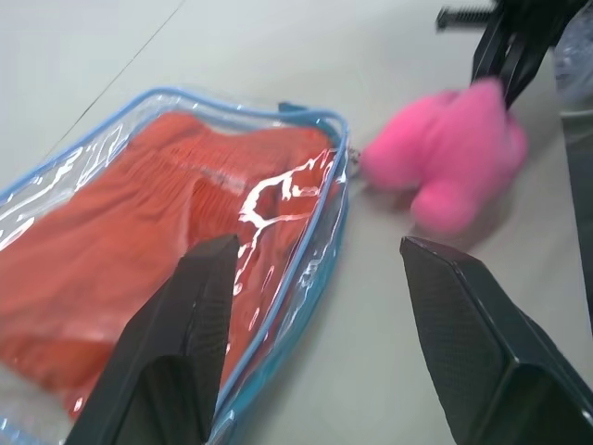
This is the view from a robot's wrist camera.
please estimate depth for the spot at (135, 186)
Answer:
I'd say 0.227 meters.
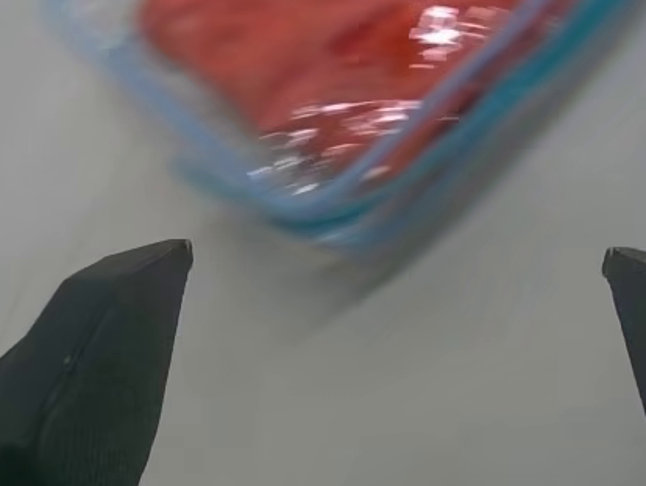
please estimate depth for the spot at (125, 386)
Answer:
I'd say 0.075 meters.
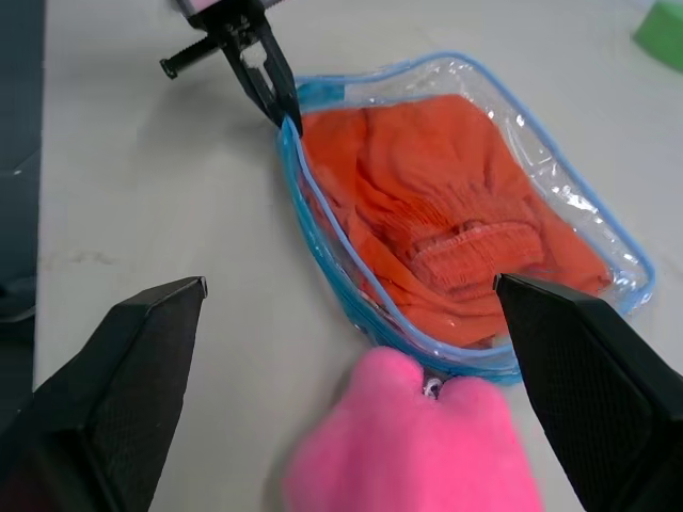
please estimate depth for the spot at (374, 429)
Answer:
I'd say 0.166 meters.
